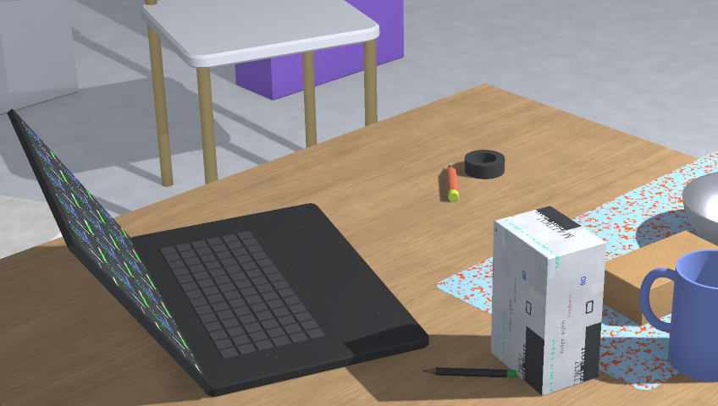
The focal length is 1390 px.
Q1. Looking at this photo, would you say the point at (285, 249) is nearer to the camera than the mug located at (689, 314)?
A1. no

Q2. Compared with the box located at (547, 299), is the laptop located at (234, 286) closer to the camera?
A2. no

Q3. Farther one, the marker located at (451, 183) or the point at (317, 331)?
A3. the marker located at (451, 183)

